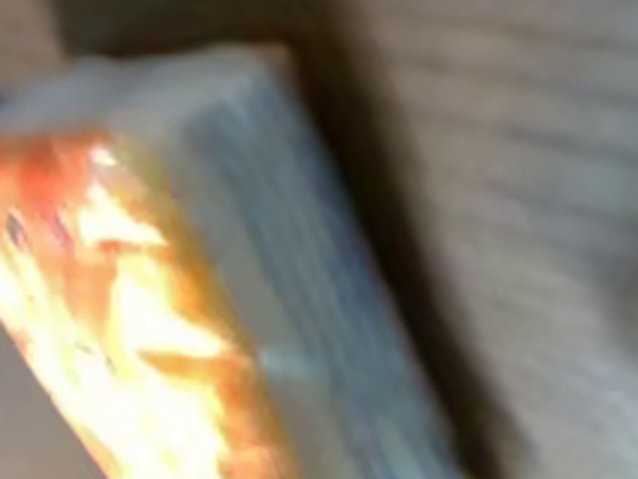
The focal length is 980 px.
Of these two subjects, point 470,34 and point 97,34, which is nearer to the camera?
point 470,34

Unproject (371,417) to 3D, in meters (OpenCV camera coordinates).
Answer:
(0.006, 0.021, 0.115)

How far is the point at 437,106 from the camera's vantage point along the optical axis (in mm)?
101

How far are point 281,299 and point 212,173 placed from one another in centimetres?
1.5

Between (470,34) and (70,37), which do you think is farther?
(70,37)

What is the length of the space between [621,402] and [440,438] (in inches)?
1.04

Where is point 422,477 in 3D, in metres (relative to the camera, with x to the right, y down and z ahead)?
(0.013, 0.030, 0.121)

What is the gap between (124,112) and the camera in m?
0.103

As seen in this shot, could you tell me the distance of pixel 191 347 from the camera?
106 mm

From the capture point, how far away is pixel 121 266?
0.104 metres

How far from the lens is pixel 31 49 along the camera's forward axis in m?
0.150

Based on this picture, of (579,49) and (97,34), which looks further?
(97,34)

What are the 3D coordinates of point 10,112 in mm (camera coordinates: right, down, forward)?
(-33, -13, 120)

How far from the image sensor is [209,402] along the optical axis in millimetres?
109

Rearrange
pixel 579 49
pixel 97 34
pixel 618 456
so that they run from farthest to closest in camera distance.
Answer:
1. pixel 97 34
2. pixel 618 456
3. pixel 579 49

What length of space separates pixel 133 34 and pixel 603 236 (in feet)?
0.217

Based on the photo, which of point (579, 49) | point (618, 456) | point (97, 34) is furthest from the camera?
point (97, 34)

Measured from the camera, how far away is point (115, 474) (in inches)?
5.45

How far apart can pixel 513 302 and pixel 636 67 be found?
35 mm

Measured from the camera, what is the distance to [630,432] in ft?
0.348

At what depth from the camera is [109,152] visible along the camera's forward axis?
0.099 m

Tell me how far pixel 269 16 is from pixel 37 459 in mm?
183
